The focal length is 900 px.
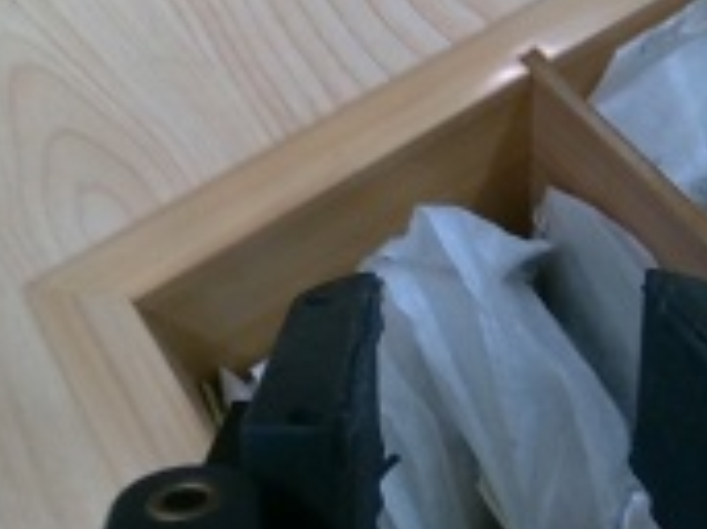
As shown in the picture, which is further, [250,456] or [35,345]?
[35,345]

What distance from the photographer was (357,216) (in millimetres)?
134

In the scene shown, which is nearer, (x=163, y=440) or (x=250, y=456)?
(x=250, y=456)

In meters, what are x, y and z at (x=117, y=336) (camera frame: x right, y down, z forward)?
(-0.030, 0.010, 0.120)

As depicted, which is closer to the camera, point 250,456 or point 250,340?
point 250,456

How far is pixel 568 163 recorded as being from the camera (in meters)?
0.14

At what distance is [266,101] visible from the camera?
23.7 cm

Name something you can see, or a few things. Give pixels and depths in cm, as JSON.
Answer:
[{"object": "white tea bag", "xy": [518, 386], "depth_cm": 12.2}]

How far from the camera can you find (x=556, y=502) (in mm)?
116

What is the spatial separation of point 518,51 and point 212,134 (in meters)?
0.12

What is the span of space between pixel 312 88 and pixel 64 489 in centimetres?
11.5

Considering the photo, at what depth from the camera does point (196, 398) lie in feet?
0.39

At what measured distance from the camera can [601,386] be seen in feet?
0.42

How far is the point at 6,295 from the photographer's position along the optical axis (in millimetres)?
218

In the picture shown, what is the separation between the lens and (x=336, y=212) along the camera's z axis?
0.430 ft

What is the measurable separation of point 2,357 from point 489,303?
0.426 ft

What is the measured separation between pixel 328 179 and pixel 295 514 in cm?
6.4

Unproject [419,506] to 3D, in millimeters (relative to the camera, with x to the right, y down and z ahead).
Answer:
(10, 34, 126)
